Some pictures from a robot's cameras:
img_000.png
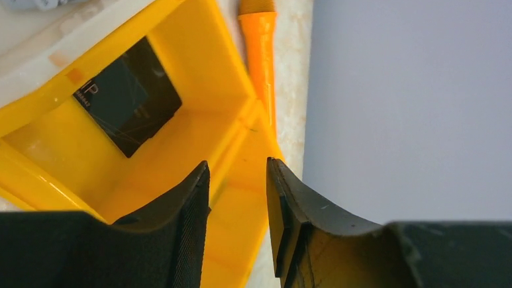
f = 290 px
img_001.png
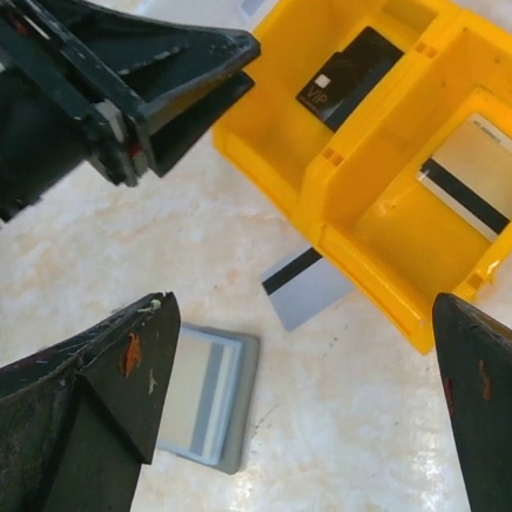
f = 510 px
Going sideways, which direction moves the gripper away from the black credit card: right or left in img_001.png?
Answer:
left
